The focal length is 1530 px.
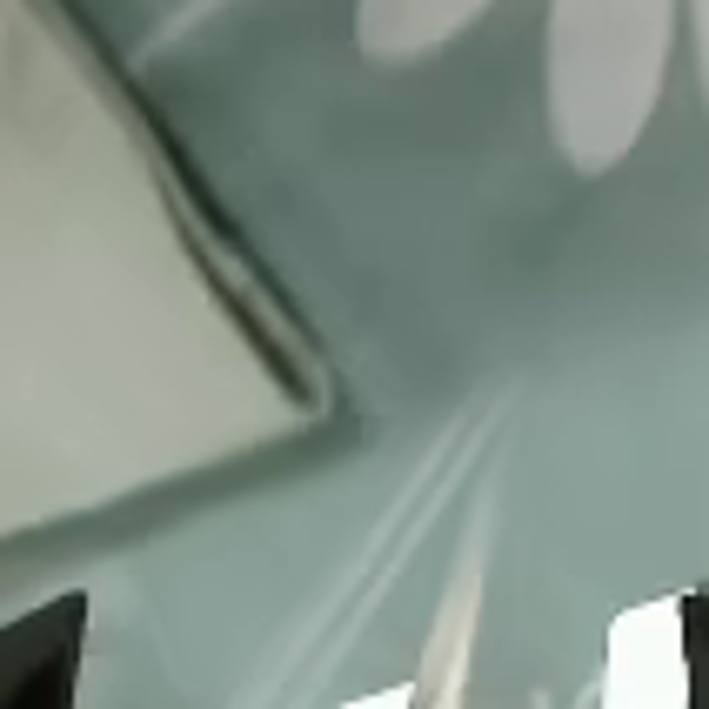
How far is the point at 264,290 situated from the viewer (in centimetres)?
22.7

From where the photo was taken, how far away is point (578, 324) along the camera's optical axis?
0.21m

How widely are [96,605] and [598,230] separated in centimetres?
12.6

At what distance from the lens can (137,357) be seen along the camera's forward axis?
0.24 metres

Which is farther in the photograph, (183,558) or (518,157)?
(183,558)

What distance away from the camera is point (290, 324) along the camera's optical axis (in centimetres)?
22.8

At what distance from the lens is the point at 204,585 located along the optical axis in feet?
0.87

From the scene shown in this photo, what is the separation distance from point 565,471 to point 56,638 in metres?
0.08

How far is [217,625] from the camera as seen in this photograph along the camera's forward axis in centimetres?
26.8

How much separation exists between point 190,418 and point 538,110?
81 mm

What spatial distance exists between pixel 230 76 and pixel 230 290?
0.03m

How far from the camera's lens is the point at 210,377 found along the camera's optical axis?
0.24 metres

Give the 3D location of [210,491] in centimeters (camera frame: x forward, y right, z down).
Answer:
(25.2, -2.4, 2.2)

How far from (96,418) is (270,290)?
0.04 m

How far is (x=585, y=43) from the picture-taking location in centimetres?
18.8

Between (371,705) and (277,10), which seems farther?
(371,705)

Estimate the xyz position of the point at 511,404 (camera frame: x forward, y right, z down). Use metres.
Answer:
(0.219, 0.023, 0.007)

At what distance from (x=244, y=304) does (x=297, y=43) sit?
1.71 inches

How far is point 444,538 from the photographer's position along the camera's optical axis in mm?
237

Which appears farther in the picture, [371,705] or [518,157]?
[371,705]

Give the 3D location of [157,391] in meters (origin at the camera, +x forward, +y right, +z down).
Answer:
(0.244, -0.031, 0.006)
